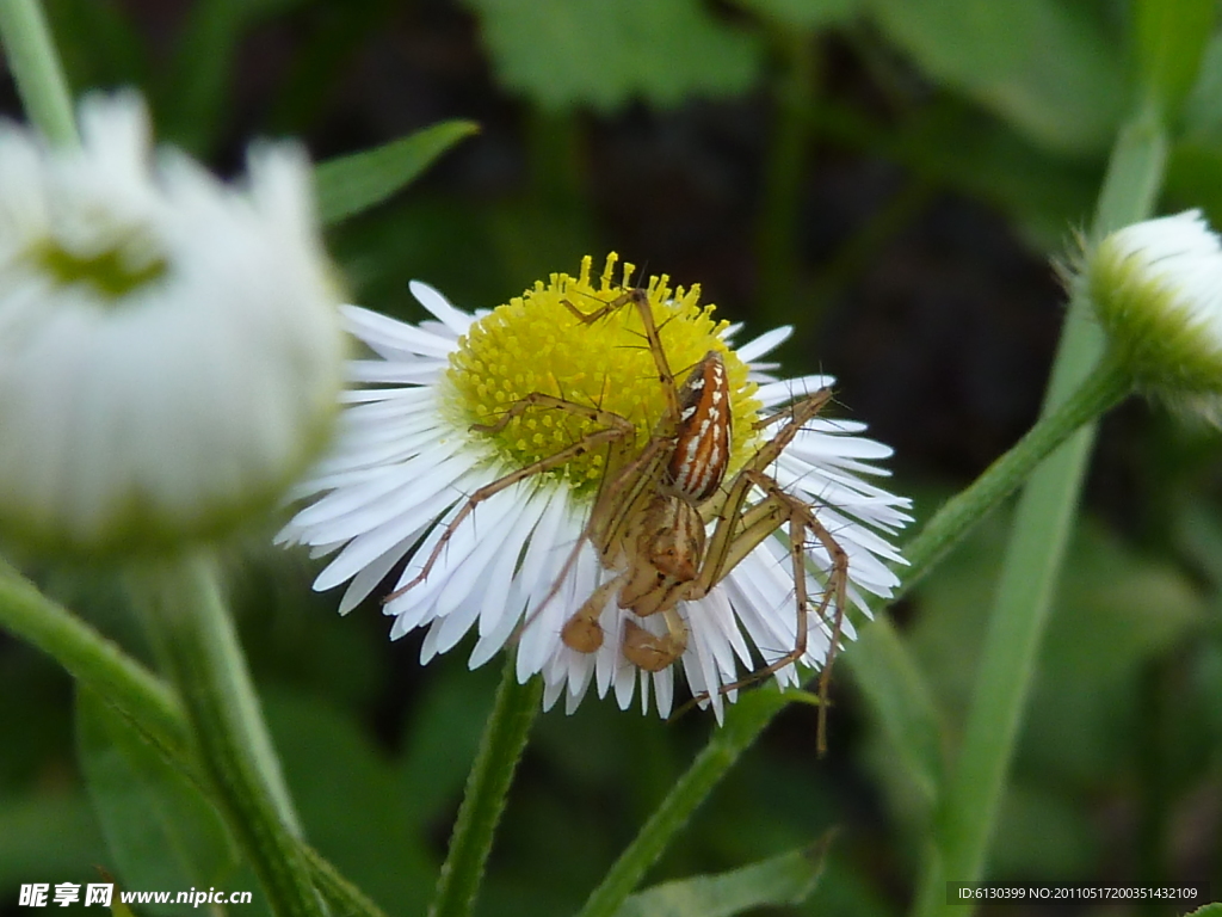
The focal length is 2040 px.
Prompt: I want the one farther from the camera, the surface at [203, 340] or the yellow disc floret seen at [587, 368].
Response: That would be the yellow disc floret seen at [587, 368].

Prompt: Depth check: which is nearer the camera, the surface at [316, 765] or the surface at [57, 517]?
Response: Looks like the surface at [57, 517].

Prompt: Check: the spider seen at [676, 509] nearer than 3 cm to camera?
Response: no

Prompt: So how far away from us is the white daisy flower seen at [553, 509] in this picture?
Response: The white daisy flower seen at [553, 509] sits about 5.8 cm away.

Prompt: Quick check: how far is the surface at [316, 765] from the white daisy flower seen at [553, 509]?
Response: Looks like 3.4 cm.

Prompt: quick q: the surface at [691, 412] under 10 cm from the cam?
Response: yes

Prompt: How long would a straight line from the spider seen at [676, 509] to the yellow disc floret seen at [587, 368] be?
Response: Estimated: 0.5 cm.

